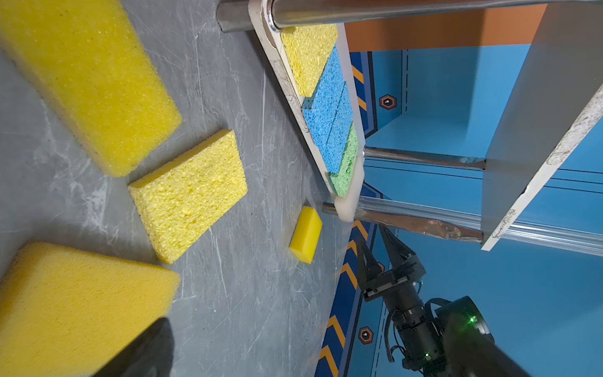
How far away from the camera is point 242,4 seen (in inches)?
10.66

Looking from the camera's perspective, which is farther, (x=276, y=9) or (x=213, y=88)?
(x=213, y=88)

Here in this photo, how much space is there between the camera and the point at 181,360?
1.028 feet

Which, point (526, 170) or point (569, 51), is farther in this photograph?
point (526, 170)

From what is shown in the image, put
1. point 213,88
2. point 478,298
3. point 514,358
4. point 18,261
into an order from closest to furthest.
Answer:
point 18,261
point 213,88
point 514,358
point 478,298

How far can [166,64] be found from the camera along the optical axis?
0.243m

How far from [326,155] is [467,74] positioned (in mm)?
384

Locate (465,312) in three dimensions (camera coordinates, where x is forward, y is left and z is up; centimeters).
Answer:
(42.2, -24.7, -17.3)

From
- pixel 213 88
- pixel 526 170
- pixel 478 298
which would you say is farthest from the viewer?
pixel 478 298

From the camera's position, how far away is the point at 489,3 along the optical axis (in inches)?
7.26

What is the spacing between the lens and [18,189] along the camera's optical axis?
17.1cm

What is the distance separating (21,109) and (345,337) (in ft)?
2.960

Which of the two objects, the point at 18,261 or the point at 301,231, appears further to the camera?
the point at 301,231

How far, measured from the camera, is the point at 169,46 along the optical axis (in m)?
0.243

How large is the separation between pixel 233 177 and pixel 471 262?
87.3 cm

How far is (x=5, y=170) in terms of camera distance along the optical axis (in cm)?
16.4

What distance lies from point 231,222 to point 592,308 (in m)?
0.992

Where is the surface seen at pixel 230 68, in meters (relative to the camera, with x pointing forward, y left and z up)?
(0.316, 0.081, 0.129)

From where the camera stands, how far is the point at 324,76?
36.1 centimetres

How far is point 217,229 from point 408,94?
0.544 metres

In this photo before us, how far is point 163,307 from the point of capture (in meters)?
0.248

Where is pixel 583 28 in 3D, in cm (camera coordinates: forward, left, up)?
(23.8, -25.6, 13.5)

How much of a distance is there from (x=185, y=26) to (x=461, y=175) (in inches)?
31.89
